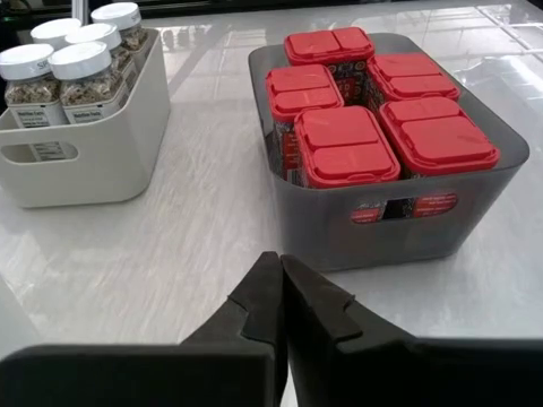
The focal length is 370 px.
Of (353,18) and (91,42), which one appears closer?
(91,42)

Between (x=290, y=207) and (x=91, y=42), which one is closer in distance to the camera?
(x=290, y=207)

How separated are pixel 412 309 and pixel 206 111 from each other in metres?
0.297

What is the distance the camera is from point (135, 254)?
26.9 cm

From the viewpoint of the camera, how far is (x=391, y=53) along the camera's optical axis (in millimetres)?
313

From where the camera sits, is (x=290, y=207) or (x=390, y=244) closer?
(x=290, y=207)

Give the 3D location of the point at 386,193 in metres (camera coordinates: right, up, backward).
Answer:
(0.059, 0.005, -0.196)

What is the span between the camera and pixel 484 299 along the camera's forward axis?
0.773 feet

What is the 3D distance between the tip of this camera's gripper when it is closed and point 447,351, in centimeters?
7.5

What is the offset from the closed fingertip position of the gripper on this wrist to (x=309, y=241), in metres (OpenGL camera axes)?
(0.020, -0.004, -0.115)

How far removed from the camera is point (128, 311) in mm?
236

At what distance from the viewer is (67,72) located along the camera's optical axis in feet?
0.841

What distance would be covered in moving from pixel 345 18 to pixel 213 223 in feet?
1.533

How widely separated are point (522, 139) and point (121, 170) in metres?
0.268

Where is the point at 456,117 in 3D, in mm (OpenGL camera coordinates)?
(108, 51, -222)

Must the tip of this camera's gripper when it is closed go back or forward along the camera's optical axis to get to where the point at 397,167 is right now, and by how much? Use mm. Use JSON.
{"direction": "forward", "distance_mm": 86}

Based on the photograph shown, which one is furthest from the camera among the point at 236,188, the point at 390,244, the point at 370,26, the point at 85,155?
the point at 370,26

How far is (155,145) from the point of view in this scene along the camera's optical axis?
345 mm

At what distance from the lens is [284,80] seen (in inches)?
10.40

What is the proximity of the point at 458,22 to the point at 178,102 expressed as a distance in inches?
16.96

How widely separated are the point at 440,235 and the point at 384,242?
3.5cm

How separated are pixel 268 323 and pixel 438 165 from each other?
0.164m

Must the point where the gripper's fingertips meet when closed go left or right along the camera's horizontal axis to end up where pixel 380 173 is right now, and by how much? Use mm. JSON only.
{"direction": "right", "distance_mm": 53}

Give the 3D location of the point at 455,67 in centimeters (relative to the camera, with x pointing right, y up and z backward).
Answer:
(22.1, 16.4, -45.6)

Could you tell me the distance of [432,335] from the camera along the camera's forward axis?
220 millimetres

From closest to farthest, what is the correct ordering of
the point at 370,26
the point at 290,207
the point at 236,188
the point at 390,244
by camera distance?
the point at 290,207
the point at 390,244
the point at 236,188
the point at 370,26

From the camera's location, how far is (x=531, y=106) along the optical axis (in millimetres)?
386
